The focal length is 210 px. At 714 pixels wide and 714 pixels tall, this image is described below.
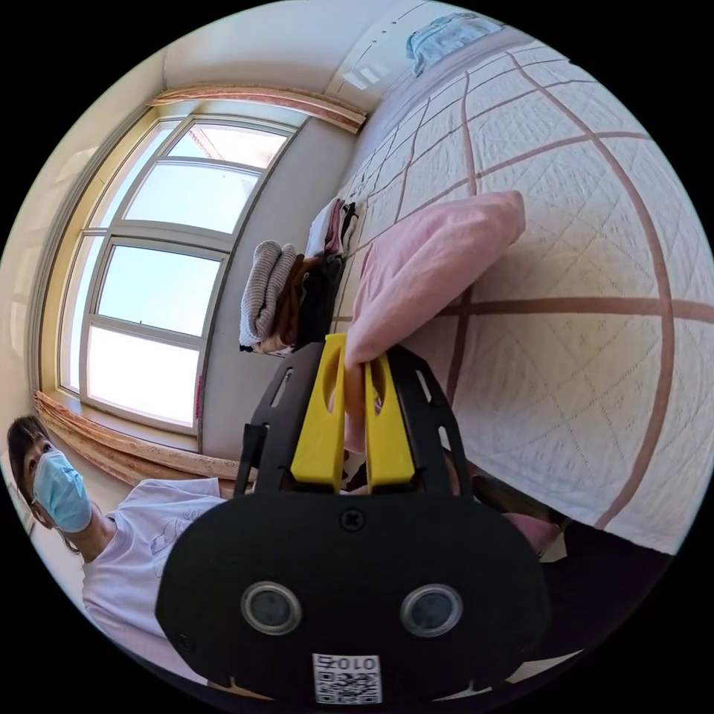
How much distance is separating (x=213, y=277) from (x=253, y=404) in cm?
84.3

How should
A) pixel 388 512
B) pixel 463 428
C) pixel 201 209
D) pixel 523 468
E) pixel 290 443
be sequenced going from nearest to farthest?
1. pixel 388 512
2. pixel 290 443
3. pixel 523 468
4. pixel 463 428
5. pixel 201 209

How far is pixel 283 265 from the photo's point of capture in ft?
1.466

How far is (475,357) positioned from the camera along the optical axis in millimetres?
153

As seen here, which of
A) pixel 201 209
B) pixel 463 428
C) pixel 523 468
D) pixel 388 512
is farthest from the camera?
pixel 201 209

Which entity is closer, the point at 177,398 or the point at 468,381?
the point at 468,381

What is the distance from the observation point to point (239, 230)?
0.938 metres

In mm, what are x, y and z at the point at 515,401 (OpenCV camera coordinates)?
(112, 26, 119)

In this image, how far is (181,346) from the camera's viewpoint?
104.6 centimetres

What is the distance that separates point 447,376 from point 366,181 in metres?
0.691

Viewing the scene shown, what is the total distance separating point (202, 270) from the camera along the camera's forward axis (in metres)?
1.039

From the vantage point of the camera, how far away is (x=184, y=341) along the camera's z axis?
104.8cm

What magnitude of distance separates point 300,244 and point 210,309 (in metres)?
0.630

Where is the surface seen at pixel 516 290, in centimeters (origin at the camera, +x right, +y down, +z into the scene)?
(12.2, -5.6, 12.3)

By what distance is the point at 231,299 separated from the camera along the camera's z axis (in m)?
0.984

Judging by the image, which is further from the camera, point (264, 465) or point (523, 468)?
point (523, 468)

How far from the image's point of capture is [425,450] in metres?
0.066

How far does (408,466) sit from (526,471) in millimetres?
131

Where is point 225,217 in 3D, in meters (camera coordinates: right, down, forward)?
(-0.825, -0.942, 0.990)

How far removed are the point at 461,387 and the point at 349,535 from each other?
0.154 m

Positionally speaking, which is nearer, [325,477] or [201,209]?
[325,477]

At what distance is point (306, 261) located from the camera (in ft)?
1.578

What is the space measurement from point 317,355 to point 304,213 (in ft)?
4.094
